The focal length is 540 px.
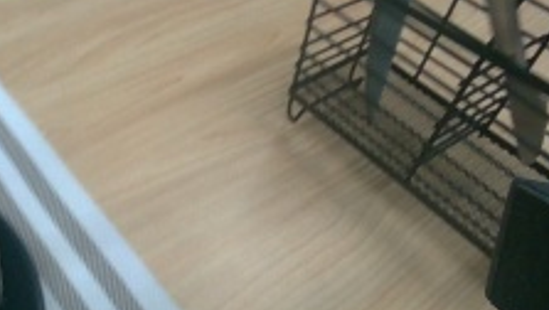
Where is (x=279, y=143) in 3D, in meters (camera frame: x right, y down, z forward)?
(0.002, -0.007, 0.357)

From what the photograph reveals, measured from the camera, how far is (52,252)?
0.273 m

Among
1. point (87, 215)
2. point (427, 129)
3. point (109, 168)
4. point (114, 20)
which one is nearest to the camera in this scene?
point (87, 215)

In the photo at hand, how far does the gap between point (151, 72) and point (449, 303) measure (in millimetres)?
245

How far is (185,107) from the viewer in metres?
0.367

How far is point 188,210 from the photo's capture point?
0.309m

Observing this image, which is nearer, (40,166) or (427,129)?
(40,166)

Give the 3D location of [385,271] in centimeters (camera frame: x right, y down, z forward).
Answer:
(6.0, 6.5, 30.5)

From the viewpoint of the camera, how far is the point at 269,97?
38.6cm

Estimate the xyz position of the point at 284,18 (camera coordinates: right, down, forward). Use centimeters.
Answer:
(0.6, -11.3, 45.4)

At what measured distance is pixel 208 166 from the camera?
0.334 m

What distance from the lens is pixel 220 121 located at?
36.2 cm

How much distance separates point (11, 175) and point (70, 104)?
0.070m

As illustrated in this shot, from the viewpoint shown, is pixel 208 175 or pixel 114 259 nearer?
pixel 114 259

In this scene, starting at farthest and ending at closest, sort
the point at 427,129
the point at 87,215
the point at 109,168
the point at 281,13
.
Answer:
1. the point at 281,13
2. the point at 427,129
3. the point at 109,168
4. the point at 87,215

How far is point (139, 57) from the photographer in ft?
1.292

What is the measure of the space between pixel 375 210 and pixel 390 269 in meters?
0.040

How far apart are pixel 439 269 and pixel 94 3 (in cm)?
32.8

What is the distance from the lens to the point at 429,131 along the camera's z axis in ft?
1.281

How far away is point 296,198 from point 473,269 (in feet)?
0.348

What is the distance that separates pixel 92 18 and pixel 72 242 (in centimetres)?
21.2

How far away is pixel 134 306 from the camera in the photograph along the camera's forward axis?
26.2 centimetres

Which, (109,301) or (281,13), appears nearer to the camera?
(109,301)
